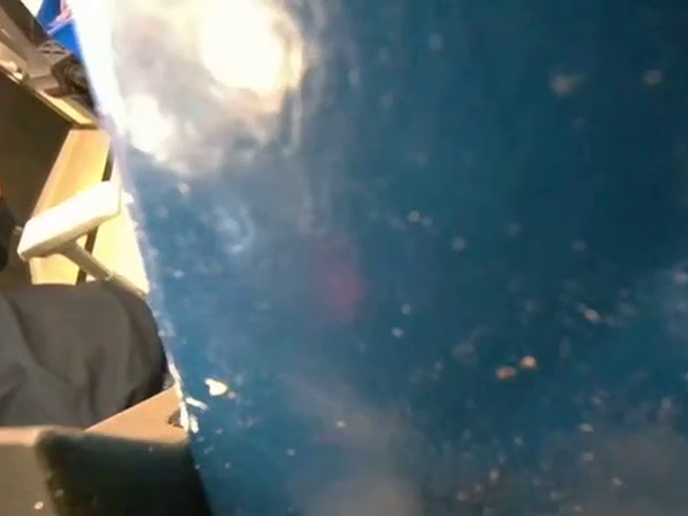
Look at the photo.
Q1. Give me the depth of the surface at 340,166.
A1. Roughly 4.7 centimetres.

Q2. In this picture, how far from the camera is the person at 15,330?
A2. I'd estimate 73.0 centimetres.

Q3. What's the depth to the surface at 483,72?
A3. I'd say 4.2 centimetres.

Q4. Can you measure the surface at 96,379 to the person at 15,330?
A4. Roughly 16.1 centimetres in a straight line.

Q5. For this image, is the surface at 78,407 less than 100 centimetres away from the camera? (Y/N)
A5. Y.

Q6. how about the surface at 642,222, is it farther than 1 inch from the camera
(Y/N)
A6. Y.

